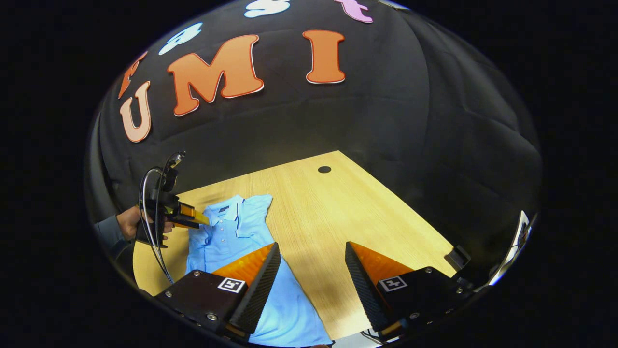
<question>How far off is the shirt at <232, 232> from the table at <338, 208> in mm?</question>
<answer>about 299 mm</answer>
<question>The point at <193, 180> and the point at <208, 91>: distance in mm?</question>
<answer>about 438 mm</answer>
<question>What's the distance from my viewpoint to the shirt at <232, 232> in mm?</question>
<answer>about 359 mm</answer>
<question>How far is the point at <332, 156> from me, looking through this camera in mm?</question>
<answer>about 692 mm</answer>
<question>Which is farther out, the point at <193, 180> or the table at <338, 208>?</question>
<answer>the point at <193, 180></answer>
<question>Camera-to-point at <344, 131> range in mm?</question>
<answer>about 655 mm</answer>
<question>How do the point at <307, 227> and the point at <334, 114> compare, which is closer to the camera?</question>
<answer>the point at <307, 227></answer>
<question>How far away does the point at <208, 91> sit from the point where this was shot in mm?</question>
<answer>about 368 mm</answer>
